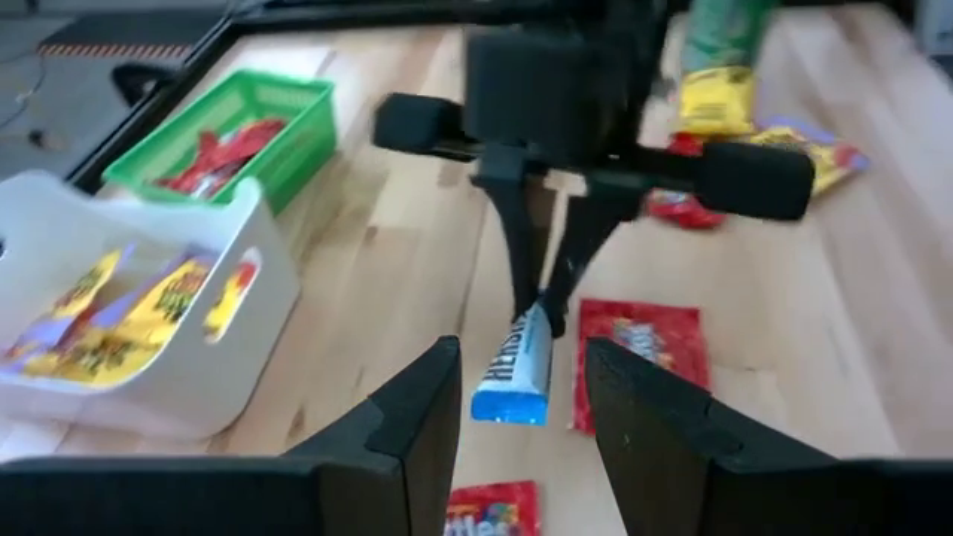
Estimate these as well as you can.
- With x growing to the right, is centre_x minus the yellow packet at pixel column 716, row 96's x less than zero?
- yes
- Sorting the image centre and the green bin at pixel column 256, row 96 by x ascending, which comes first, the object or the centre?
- the object
